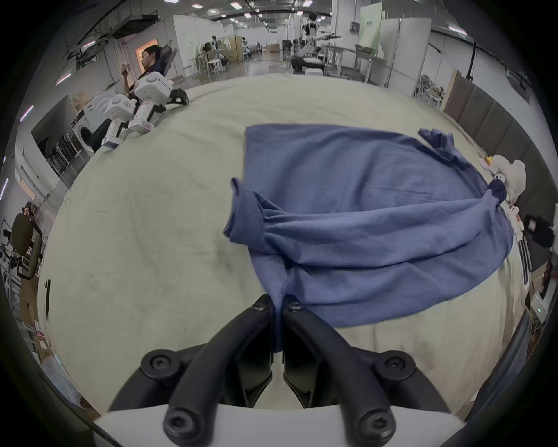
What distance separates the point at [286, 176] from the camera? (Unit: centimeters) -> roughly 19 cm
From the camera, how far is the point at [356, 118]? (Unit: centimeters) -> roughly 30 cm
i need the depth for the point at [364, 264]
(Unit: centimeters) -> roughly 14 cm
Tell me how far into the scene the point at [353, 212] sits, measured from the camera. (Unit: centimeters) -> roughly 15 cm
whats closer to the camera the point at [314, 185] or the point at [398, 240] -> the point at [398, 240]
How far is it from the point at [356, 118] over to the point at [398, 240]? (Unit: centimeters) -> roughly 30 cm
